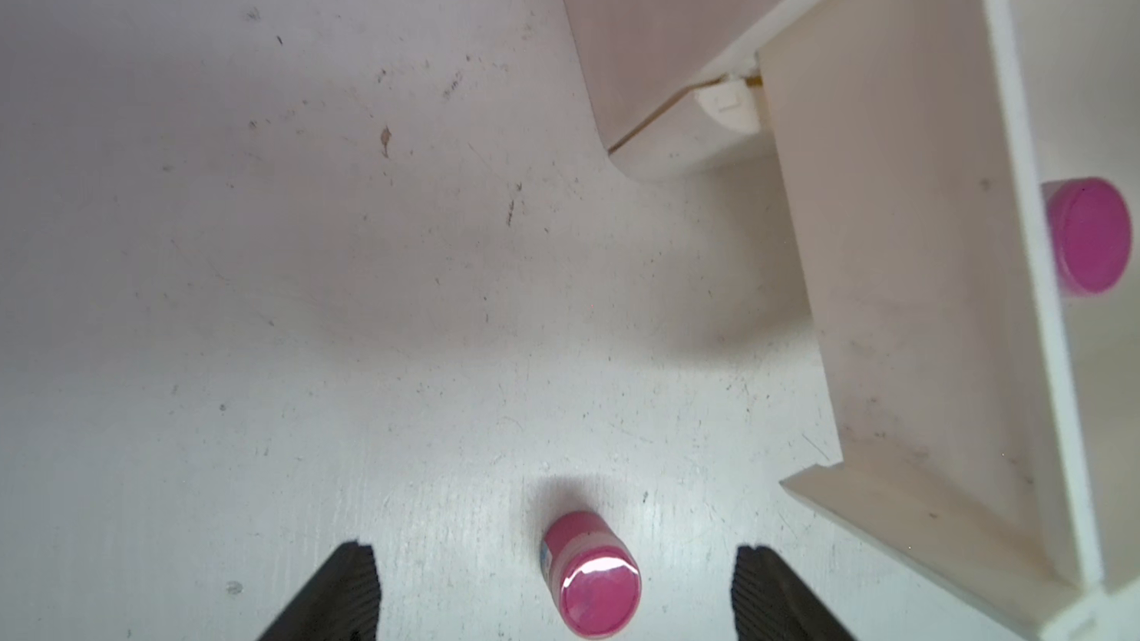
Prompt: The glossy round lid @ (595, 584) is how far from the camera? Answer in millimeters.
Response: 193mm

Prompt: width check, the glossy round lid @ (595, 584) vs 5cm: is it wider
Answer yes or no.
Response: No

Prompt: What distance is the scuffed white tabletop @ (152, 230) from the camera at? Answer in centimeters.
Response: 18.4cm

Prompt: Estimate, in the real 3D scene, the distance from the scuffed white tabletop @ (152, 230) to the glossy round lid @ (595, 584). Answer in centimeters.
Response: 20.1cm

